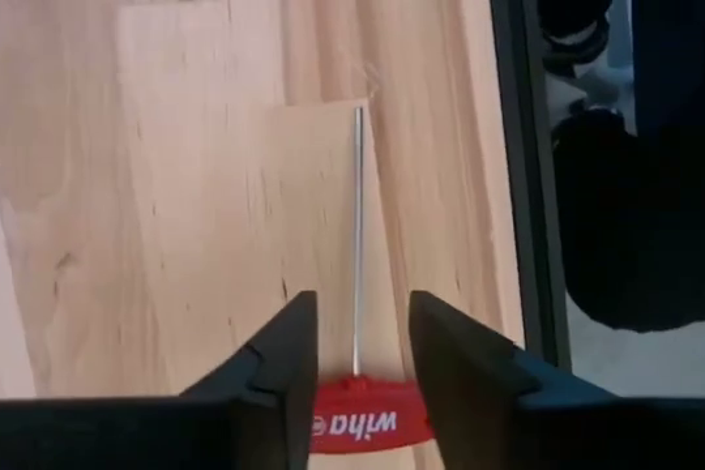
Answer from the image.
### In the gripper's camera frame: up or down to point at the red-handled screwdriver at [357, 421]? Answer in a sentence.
Shift down, then it points at the red-handled screwdriver at [357, 421].

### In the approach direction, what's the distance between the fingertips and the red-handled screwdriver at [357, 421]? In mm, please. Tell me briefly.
21 millimeters more.

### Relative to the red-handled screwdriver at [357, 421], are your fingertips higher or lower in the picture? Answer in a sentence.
The fingertips are higher in the picture.

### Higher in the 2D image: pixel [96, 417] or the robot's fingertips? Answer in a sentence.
In the 2D image, the robot's fingertips appear higher than pixel [96, 417].

